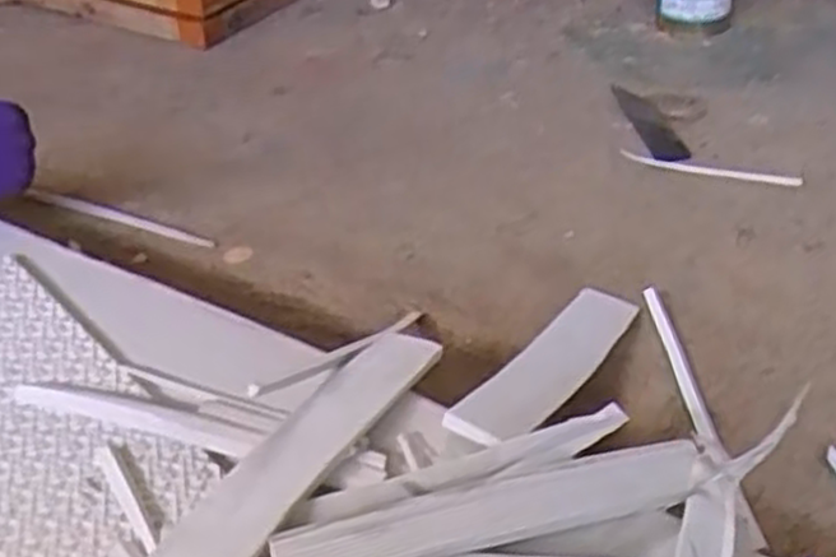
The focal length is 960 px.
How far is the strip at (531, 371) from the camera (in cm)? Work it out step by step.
Edges: (469, 441), (625, 301)
Actual span: about 17.0 cm
Span in pixels = sqrt((625 - 469)^2 + (441 - 301)^2) = 210 px
Distance from the camera = focal length * actual span / span in pixels = 960 * 17.0 / 210 = 77.7 cm
